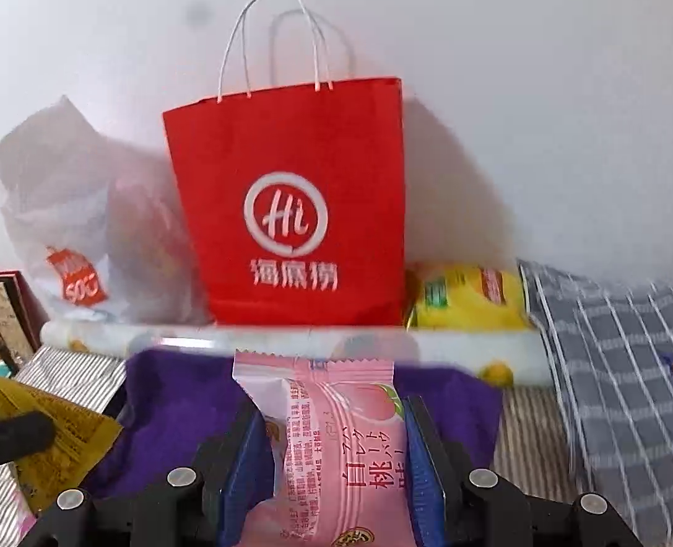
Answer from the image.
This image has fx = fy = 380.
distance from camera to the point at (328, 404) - 10.4 cm.
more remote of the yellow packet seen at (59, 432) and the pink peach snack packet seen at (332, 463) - The yellow packet.
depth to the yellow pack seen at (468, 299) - 40.4 cm.
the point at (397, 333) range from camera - 36.6 cm.
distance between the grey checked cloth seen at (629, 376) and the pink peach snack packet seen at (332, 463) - 35.1 cm.
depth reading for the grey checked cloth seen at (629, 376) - 28.4 cm.
